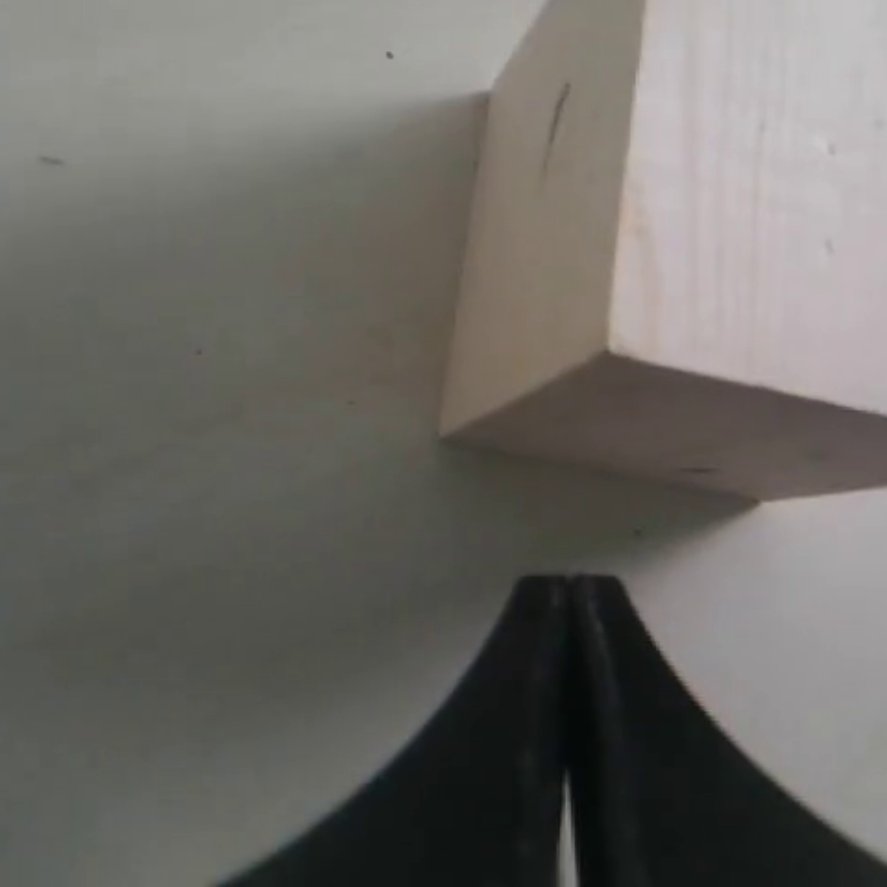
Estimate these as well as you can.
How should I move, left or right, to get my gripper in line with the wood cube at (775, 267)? right
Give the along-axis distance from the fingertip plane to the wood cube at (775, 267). Roughly 1.8 centimeters.
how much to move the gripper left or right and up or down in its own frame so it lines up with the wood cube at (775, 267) Right by 2.6 centimeters / up by 4.6 centimeters.
